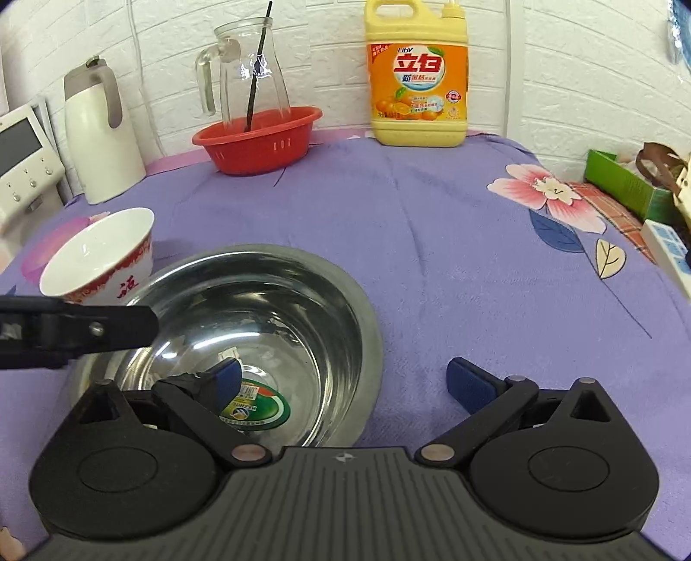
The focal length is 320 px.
Operator: Tell me how far into the scene the surface at <103, 461> sits, measured from the camera.
(A) 0.03 m
(B) 0.02 m
(C) 0.04 m
(D) 0.01 m
Robot: (C)
Operator: Who's farther from the camera here, the surface at <556, 188> or the surface at <565, 130>?
(A) the surface at <565, 130>
(B) the surface at <556, 188>
Robot: (A)
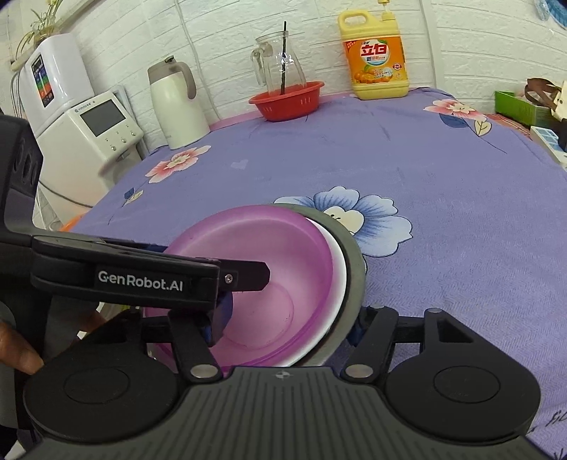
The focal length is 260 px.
Operator: Tell me how far into the scene the surface at <196, 199> sits, measured from the camera.
(A) 0.19 m
(B) 0.10 m
(C) 0.35 m
(D) 0.63 m
Robot: (C)
Operator: Who's farther from the camera here, the surface at <456, 104> or the surface at <193, 104>?
(A) the surface at <456, 104>
(B) the surface at <193, 104>
Robot: (B)
